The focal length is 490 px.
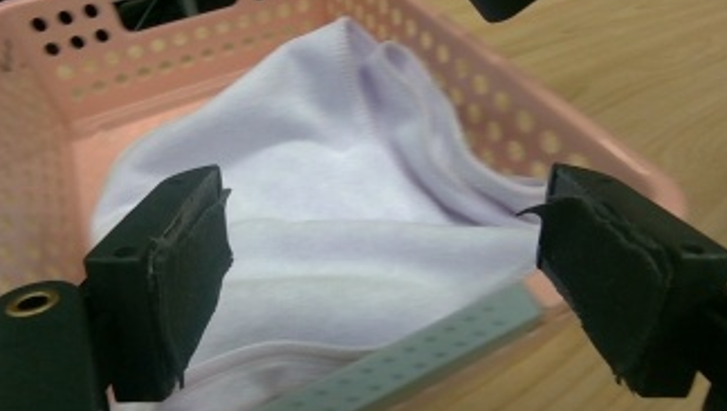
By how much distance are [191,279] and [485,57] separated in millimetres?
171

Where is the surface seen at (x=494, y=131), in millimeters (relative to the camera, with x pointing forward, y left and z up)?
(223, -59, 34)

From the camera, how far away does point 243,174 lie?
240 millimetres

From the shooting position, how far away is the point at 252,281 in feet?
0.60

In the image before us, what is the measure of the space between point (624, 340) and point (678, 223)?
21 millimetres

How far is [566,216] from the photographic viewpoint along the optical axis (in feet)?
0.32

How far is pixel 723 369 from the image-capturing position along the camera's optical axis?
0.07m

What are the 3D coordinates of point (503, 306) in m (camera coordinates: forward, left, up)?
(0.128, -0.037, -0.026)

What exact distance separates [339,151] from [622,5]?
31.7 cm

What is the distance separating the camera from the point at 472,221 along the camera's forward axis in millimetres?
221

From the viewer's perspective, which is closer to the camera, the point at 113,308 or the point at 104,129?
the point at 113,308

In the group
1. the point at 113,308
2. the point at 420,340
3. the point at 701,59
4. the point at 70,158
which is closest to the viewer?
the point at 113,308

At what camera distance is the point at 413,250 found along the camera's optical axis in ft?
0.64

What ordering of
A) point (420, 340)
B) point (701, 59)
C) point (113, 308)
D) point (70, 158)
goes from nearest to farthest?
point (113, 308) < point (420, 340) < point (70, 158) < point (701, 59)

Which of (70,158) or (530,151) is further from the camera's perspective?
(70,158)

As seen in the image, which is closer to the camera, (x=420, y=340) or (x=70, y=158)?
(x=420, y=340)

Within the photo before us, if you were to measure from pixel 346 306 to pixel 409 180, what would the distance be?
87 mm

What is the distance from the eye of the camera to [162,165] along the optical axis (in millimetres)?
225

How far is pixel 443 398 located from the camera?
195 millimetres

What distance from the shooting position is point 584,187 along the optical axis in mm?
94

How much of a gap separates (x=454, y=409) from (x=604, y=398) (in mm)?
60

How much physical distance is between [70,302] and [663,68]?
0.40 m

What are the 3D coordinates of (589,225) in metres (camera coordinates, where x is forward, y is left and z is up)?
(0.089, -0.041, -0.004)
